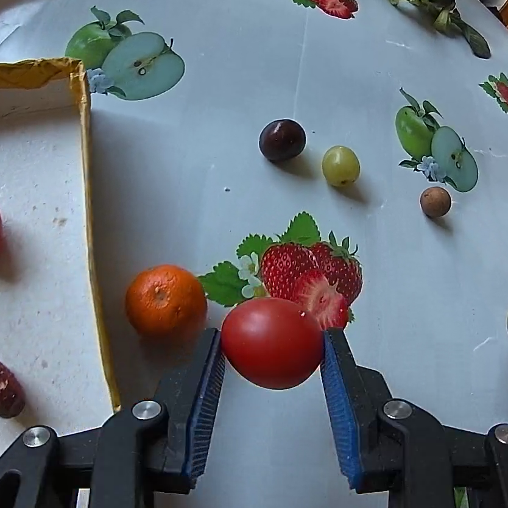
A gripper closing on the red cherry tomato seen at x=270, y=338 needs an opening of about 0.031 meters.
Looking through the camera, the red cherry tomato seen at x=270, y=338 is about 0.105 meters away.
